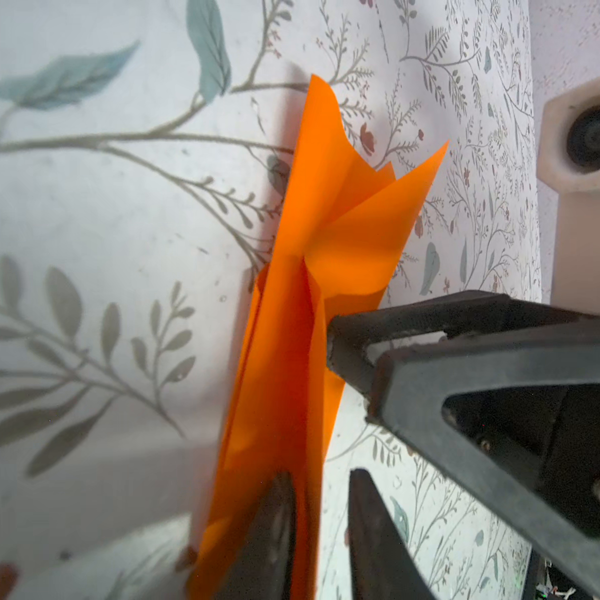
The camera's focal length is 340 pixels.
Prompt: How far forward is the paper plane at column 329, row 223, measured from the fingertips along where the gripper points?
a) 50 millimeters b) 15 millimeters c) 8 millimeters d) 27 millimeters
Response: a

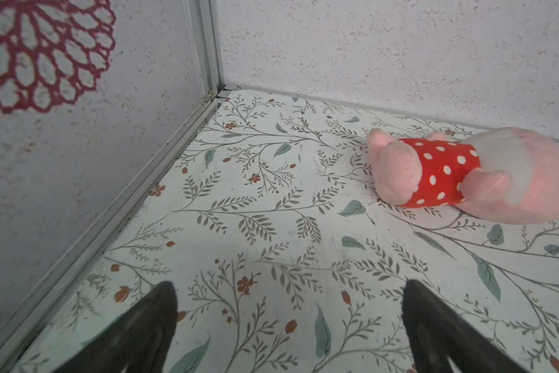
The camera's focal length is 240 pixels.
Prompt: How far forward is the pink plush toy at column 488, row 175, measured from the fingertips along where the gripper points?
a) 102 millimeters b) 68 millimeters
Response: a

